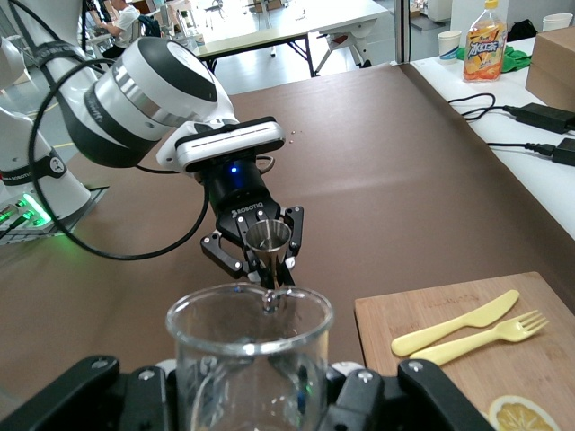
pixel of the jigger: (267, 238)
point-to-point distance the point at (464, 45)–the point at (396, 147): 651 mm
